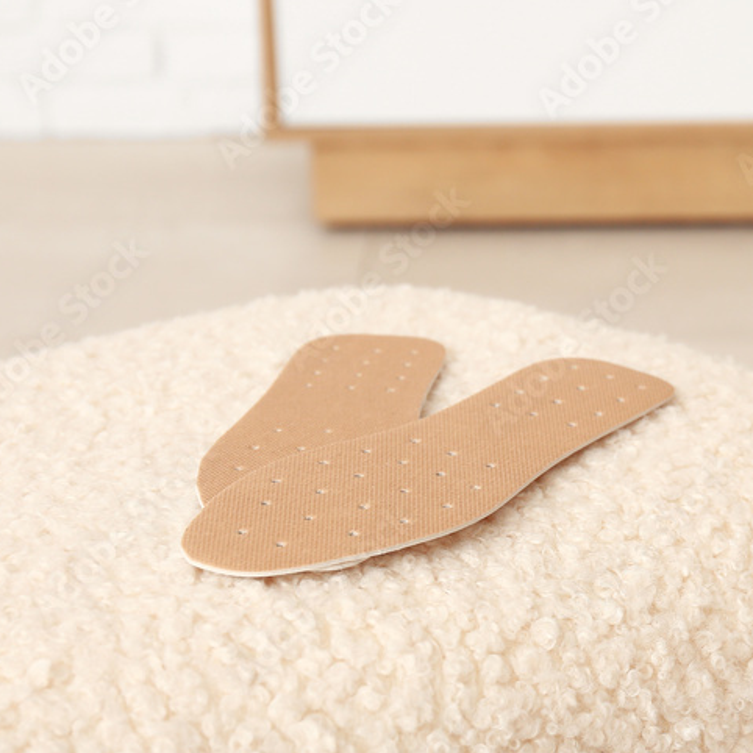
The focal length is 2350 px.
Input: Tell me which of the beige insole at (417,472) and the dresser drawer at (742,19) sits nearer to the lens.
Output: the beige insole
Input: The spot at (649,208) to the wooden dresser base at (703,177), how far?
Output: 0.06m
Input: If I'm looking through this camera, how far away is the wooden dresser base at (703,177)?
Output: 2.06m
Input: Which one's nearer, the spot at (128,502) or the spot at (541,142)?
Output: the spot at (128,502)
